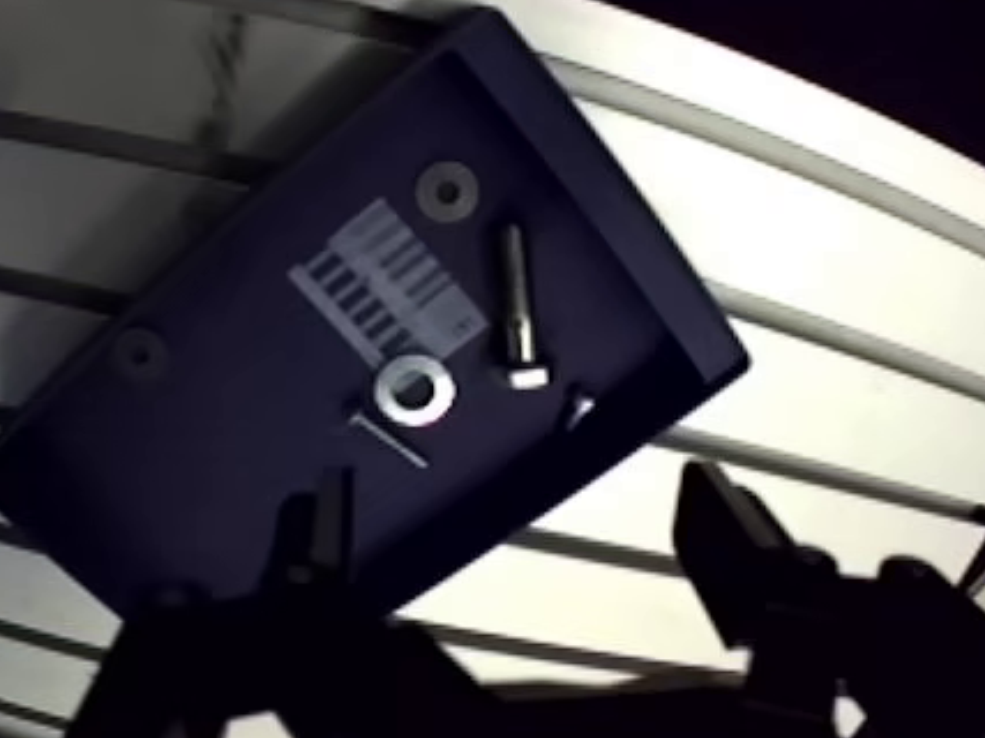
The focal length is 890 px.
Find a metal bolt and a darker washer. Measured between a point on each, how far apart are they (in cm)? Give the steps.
Metal bolt: pixel (515, 303), depth: about 24.6 cm
Darker washer: pixel (446, 190), depth: about 24.2 cm
Difference across the image: about 3.7 cm
Depth difference = 24.6 - 24.2 = 0.4 cm
Straight-line distance = sqrt(difference across the image^2 + depth difference^2) = sqrt(3.7^2 + 0.4^2) = 3.7 cm
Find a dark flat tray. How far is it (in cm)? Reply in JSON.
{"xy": [201, 453], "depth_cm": 28.2}
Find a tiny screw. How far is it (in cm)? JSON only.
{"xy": [580, 411], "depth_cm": 26.7}
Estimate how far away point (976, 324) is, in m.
0.260
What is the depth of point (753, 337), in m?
0.266
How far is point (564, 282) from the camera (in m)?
0.253
